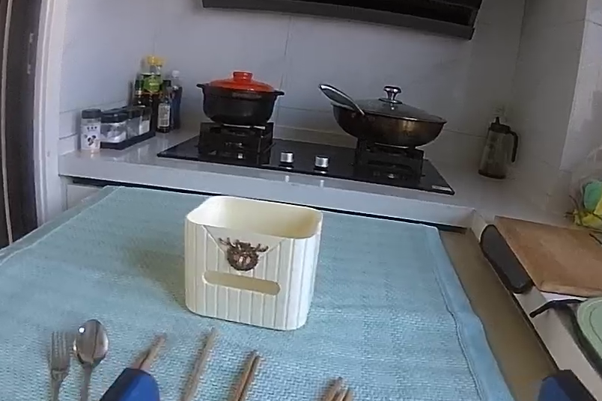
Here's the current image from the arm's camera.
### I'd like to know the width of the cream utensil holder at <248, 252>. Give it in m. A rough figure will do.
Something like 0.16 meters.

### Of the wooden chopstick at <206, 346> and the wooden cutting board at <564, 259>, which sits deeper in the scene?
The wooden cutting board is more distant.

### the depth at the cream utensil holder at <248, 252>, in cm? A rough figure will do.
Approximately 52 centimeters.

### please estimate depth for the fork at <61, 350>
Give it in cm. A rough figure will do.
The fork at <61, 350> sits about 44 centimeters away.

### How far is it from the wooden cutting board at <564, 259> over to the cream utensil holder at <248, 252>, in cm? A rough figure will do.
51 centimeters or so.

